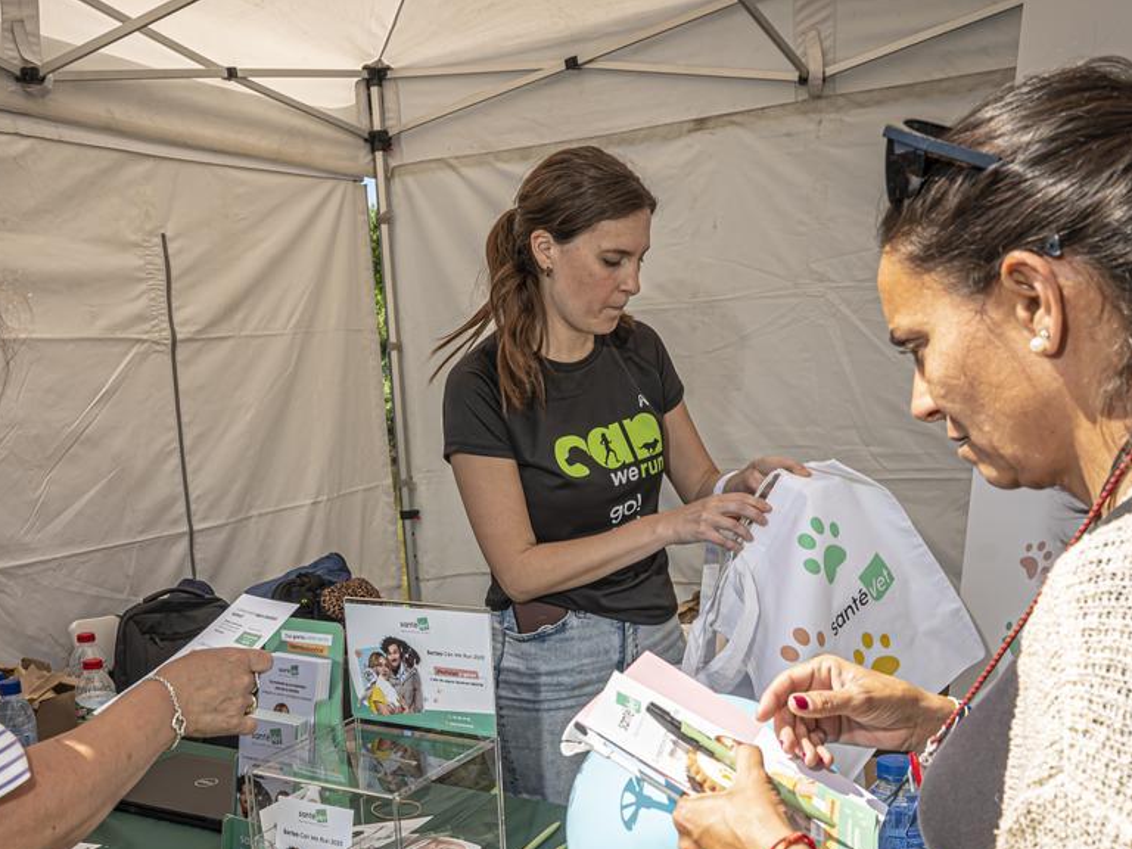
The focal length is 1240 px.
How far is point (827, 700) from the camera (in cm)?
103.9
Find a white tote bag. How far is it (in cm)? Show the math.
Location: (830, 593)
Endpoints: (702, 599), (954, 588)
Size in the image = √((954 − 702)² + (599 − 588)²) = 252 px
True size ≈ 35.6 cm
Depth = focal length × true size / size in the image = 1240 × 35.6 / 252 = 175.2 cm
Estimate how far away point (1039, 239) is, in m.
0.733
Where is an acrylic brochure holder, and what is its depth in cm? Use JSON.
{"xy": [379, 840], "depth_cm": 118.2}
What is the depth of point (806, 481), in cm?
172.8
